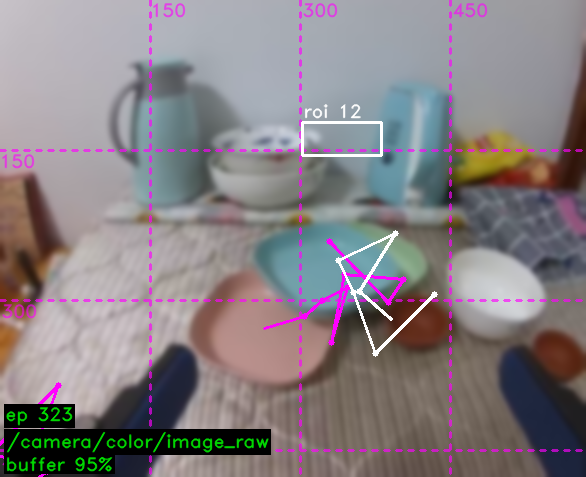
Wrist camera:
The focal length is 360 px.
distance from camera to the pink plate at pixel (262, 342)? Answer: 366 millimetres.
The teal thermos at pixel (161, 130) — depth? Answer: 532 millimetres.
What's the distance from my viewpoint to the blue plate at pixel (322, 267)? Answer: 417 millimetres.
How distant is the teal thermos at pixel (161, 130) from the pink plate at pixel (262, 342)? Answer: 369 millimetres.
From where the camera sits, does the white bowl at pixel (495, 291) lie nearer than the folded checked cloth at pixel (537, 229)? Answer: Yes.
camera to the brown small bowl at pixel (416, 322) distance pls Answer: 379 millimetres.
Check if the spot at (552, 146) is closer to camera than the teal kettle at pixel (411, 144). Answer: No.
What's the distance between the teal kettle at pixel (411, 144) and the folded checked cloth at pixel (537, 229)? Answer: 247 millimetres.
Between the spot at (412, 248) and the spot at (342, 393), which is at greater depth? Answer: The spot at (412, 248).
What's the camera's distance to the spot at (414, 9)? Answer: 540 millimetres.
